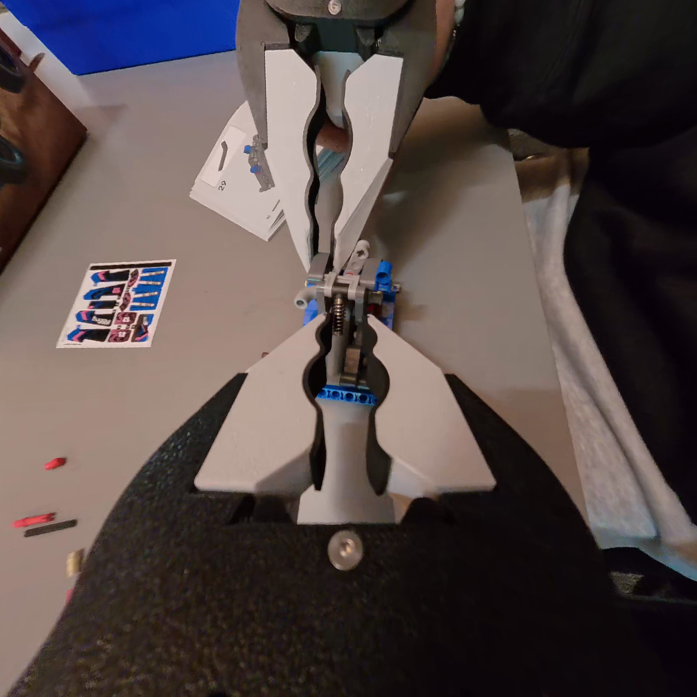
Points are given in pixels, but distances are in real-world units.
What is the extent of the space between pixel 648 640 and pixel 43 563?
0.345 m

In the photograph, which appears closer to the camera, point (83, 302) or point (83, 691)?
point (83, 691)

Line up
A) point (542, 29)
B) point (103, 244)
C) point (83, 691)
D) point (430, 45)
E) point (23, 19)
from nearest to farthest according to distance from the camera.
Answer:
1. point (83, 691)
2. point (430, 45)
3. point (542, 29)
4. point (103, 244)
5. point (23, 19)

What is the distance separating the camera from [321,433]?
77mm

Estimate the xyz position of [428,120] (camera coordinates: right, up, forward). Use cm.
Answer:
(7.1, 20.2, 25.9)

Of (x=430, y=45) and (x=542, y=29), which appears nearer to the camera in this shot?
(x=430, y=45)

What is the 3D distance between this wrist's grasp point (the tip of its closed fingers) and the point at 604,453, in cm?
22.1

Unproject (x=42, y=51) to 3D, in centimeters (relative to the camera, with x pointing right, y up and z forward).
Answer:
(-44.1, 42.8, 42.1)

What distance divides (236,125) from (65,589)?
360 millimetres

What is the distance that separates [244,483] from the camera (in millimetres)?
64

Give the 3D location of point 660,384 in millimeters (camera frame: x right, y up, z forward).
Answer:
(199, -23, 186)

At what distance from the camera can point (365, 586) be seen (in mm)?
46

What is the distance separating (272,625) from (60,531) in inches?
9.17

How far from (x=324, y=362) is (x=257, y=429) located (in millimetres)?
43

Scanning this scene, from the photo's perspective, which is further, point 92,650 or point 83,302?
point 83,302

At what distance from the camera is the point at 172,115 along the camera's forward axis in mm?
319

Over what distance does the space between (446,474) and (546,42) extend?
0.258 metres

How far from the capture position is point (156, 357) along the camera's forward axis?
0.217 meters

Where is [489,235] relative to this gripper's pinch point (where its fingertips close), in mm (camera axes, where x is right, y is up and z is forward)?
(102, 67, 58)

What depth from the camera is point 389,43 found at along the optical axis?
132mm

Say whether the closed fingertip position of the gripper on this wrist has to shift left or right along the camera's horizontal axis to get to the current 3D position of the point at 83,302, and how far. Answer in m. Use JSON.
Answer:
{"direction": "left", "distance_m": 0.223}

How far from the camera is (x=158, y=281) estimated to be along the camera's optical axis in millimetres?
243

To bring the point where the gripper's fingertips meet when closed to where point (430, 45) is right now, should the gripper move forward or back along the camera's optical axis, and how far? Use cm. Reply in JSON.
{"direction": "back", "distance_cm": 2.1}

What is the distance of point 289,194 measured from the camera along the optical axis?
5.88 inches

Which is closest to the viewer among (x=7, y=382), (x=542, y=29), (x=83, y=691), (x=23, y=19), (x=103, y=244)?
(x=83, y=691)

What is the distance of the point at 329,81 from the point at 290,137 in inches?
1.89

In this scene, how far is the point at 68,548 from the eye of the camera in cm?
17.9
